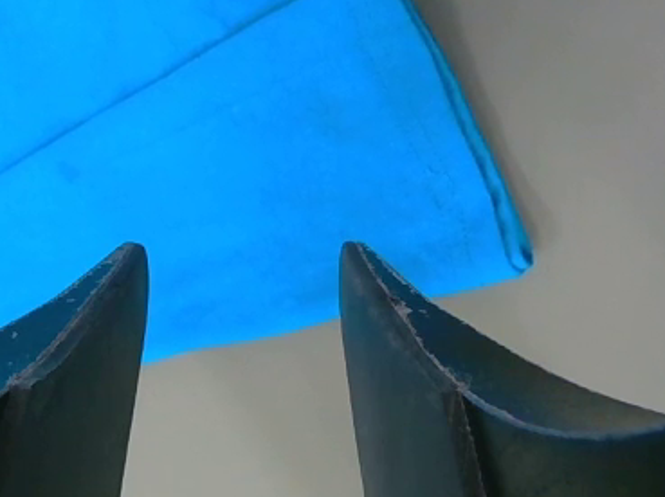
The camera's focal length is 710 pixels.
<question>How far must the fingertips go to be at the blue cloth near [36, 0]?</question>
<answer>approx. 18 cm</answer>
